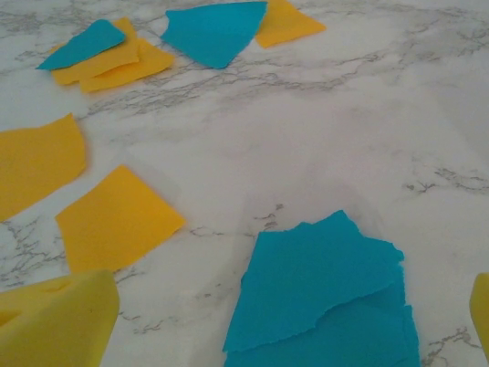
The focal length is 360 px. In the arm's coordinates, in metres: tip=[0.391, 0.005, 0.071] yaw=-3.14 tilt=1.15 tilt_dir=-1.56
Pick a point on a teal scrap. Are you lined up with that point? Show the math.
Teal scrap: at (315, 289)
Spot straight below the gripper: (297, 342)
Gap right in the picture: about 0.007 m
Gap up in the picture: about 0.020 m
Picture right, in the arm's axes = (cos(yaw), sin(yaw)) = (cos(-3.14), sin(-3.14)) = (-1.000, -0.002)
Picture up, in the arm's axes = (-sin(yaw), cos(yaw)) = (0.002, -1.000)
Move = gap right * picture right + gap up * picture up = 0.007 * (-1.000, -0.002) + 0.020 * (0.002, -1.000) = (-0.007, -0.020) m
Goal = tip + move = (0.391, 0.005) + (-0.007, -0.020) = (0.384, -0.015) m
Length of the move = sqrt((-0.007)^2 + (-0.020)^2) = 0.021 m
Lined up (within 0.02 m)? 0.021 >= 0.02, so no
